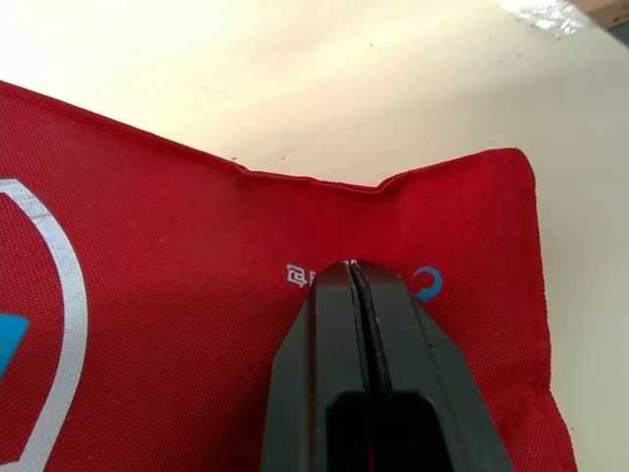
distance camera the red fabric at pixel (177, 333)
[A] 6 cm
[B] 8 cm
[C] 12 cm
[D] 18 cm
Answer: [B] 8 cm
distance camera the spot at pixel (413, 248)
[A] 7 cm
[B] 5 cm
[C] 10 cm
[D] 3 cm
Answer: [C] 10 cm
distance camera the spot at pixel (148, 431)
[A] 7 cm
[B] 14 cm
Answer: [A] 7 cm
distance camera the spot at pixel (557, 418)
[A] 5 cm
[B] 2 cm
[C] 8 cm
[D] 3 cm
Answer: [C] 8 cm
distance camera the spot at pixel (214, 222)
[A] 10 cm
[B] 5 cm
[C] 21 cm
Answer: [A] 10 cm
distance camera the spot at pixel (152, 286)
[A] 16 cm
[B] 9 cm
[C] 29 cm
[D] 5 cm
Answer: [B] 9 cm
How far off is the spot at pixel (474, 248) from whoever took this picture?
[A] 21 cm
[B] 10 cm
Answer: [B] 10 cm
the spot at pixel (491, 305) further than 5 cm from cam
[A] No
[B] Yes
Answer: [B] Yes
